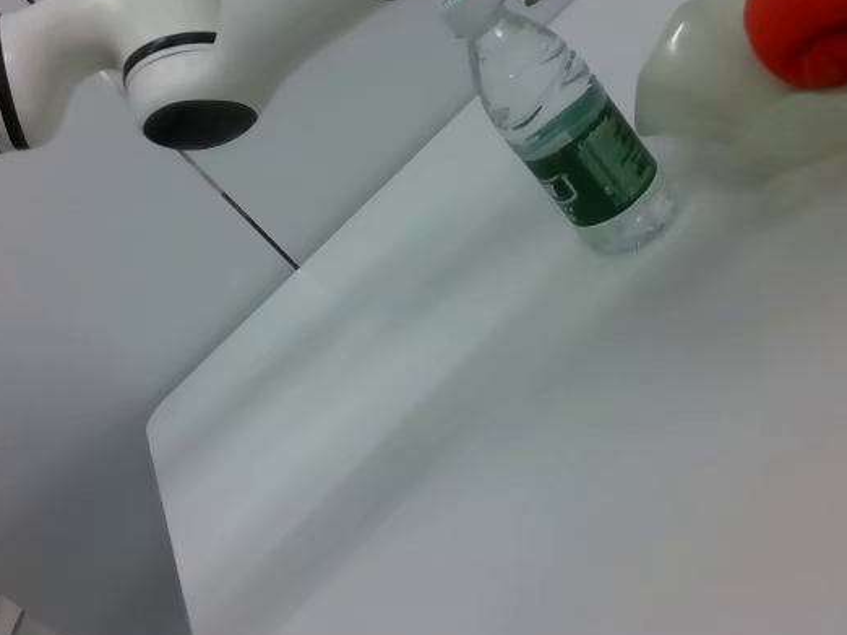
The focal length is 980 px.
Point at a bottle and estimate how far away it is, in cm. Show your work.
Pixel: (576, 140)
Opposite edges: (510, 146), (598, 80)
Span in pixels = √((598 − 510)² + (146 − 80)²) = 110 px
Physical span ≈ 6.0 cm
Distance from the camera = focal length × physical span ÷ span in pixels = 980 × 6.0 ÷ 110 = 53.5 cm
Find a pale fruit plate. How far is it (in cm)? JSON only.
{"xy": [698, 91], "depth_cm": 59.7}
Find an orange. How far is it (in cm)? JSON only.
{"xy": [828, 10], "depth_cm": 53.3}
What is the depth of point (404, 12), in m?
0.932
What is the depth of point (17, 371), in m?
0.877
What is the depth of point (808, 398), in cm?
40.7
